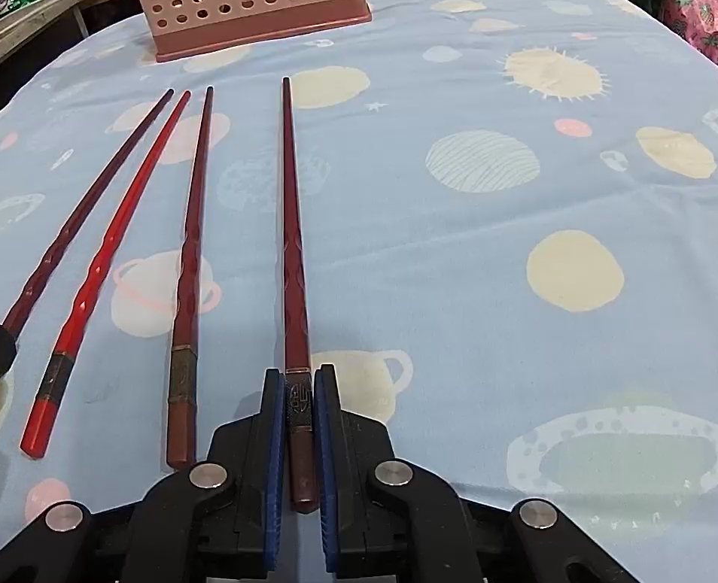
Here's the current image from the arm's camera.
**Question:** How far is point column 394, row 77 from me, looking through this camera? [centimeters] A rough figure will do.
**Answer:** 25

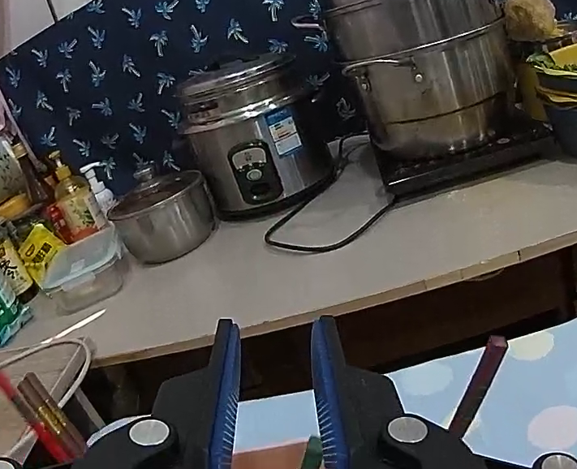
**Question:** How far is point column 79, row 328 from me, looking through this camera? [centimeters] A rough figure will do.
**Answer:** 74

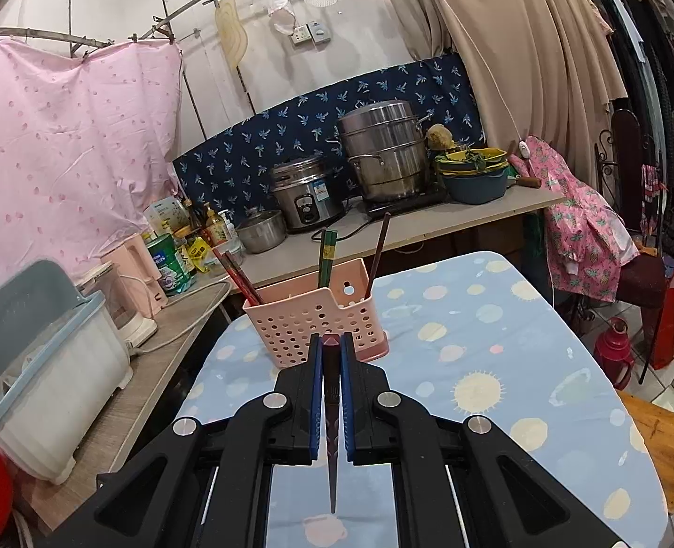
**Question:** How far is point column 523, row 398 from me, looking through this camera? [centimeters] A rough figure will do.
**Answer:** 27

